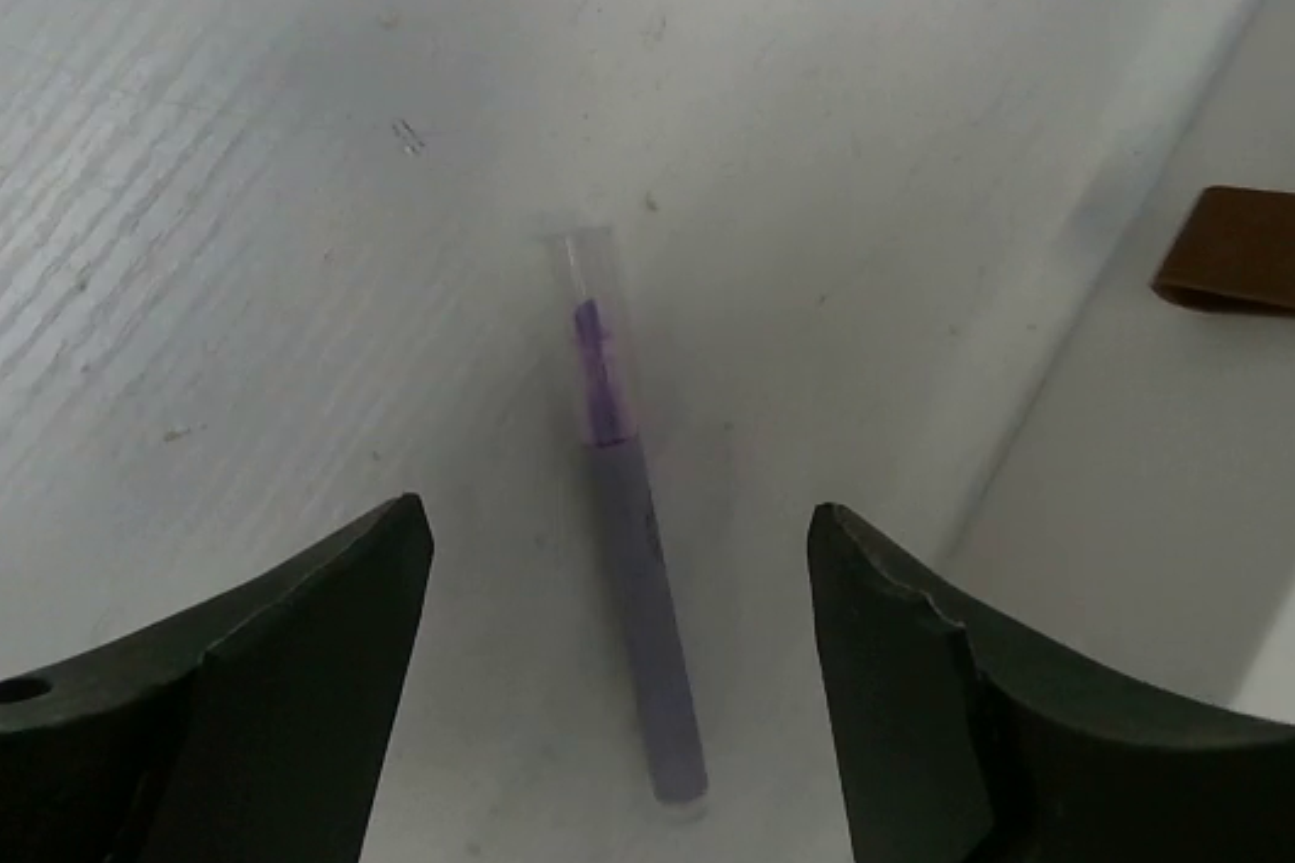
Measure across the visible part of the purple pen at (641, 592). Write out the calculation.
Actual size ≈ 11.4 cm
Edges: (579, 229), (678, 803)
Apparent size = sqrt((678 - 579)^2 + (803 - 229)^2) = 582 px
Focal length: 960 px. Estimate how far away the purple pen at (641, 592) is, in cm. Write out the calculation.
Distance = focal length * actual size / apparent size = 960 * 11.4 / 582 = 18.8 cm
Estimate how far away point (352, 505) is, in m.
0.172
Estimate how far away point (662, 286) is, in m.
0.179
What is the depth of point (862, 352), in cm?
19.0
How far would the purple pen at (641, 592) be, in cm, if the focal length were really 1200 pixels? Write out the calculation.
Distance = focal length * actual size / apparent size = 1200 * 11.4 / 582 = 23.5 cm
